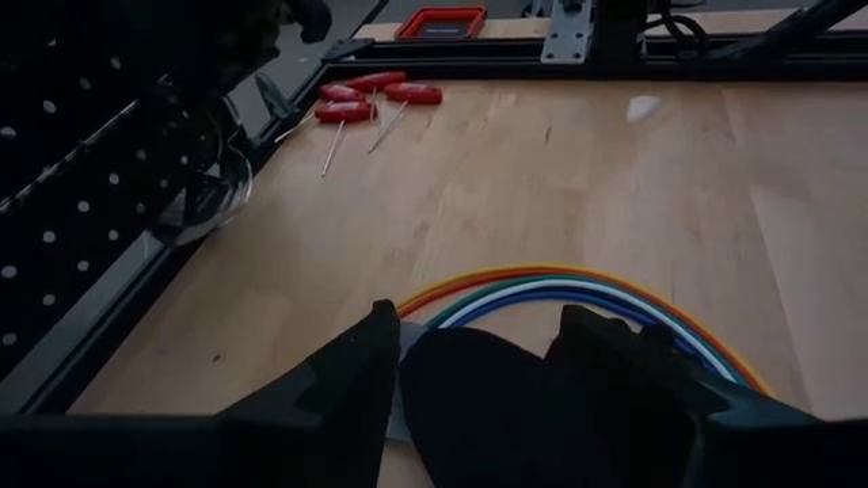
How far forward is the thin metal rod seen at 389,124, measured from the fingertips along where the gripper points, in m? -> about 0.430 m
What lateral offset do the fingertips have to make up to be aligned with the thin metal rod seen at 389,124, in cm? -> left by 6.6 cm
